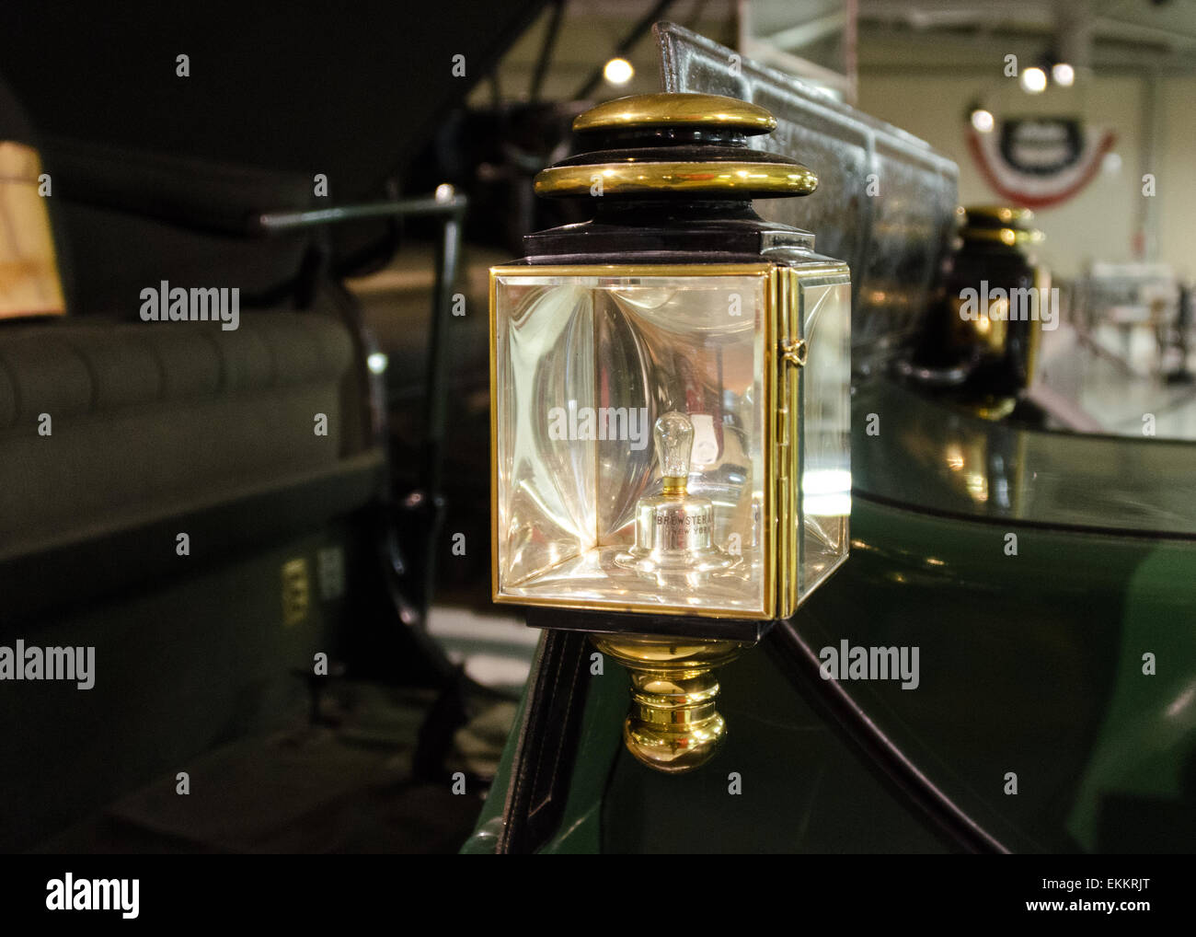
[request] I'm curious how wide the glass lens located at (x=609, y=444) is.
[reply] roughly 13.7 cm
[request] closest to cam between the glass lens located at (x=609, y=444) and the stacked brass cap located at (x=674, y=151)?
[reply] the stacked brass cap
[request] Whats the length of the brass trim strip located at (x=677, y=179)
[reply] roughly 12.7 cm
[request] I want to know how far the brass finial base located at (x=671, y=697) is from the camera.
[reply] roughly 87.0 cm
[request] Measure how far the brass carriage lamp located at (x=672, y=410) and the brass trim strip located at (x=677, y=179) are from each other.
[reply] roughly 16.4 cm
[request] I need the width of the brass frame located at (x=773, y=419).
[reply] roughly 13.8 cm
